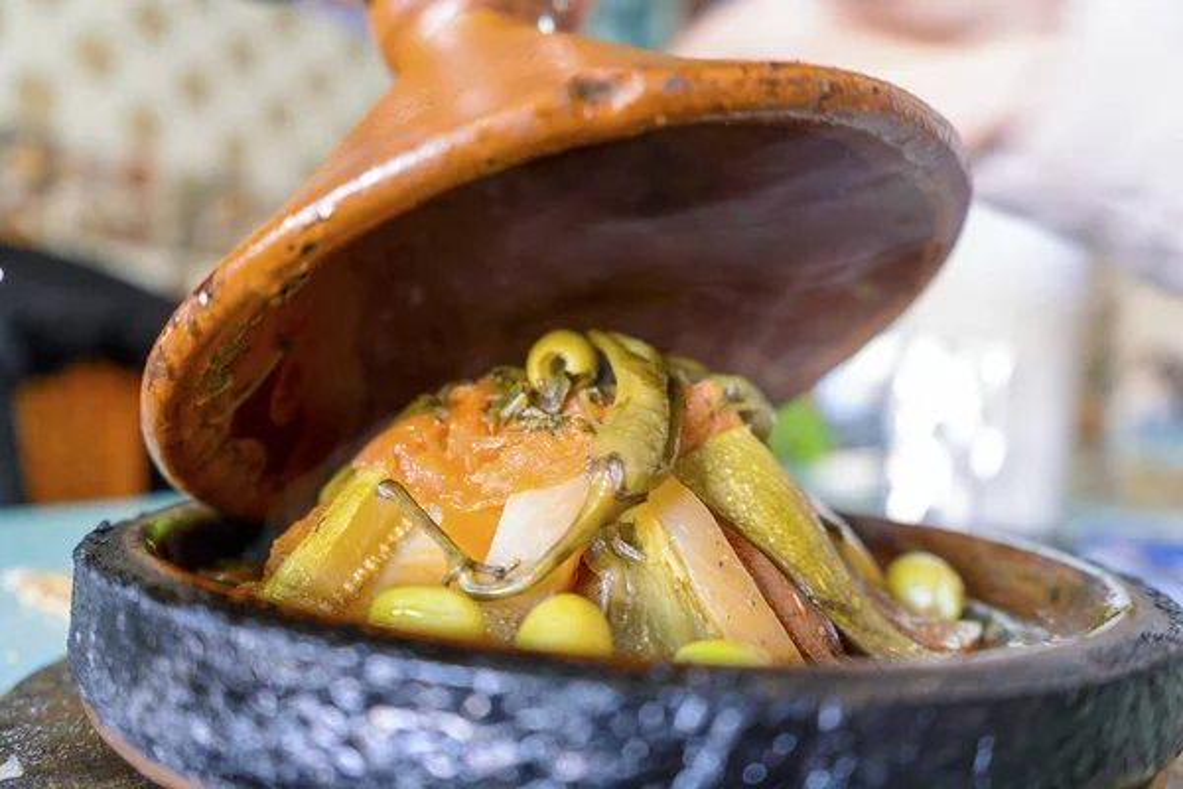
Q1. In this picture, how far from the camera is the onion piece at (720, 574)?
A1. about 31.0 cm

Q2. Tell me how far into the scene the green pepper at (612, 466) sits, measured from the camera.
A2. about 29.4 cm

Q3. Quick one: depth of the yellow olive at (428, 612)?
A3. about 28.9 cm

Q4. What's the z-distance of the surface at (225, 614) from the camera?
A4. about 26.6 cm

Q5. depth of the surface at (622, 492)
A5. about 29.2 cm

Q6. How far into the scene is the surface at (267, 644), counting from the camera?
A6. about 26.0 cm

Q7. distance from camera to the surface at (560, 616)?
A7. about 28.4 cm

